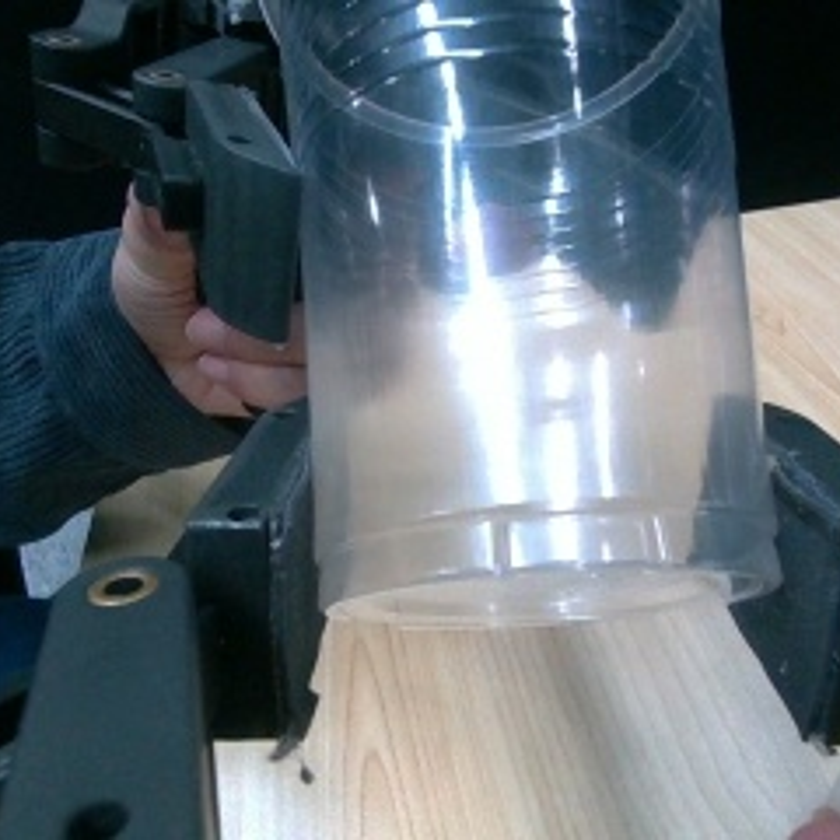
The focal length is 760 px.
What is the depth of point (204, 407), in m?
0.27
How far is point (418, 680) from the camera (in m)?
0.30
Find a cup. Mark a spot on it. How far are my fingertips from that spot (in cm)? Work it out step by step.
Where the fingertips would meet: at (510, 463), depth: about 11.2 cm
Cup: at (540, 491), depth: about 7.1 cm
Ahead = object depth - fingertip depth = 7.1 - 11.2 = -4.1 cm
Right of the fingertips: about 0.0 cm
Down from the fingertips: about 0.0 cm
Distance = sqrt(ahead^2 + right^2 + down^2) = sqrt((-4.1)^2 + 0.0^2 + 0.0^2) = 4.1 cm
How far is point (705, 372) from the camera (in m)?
0.08
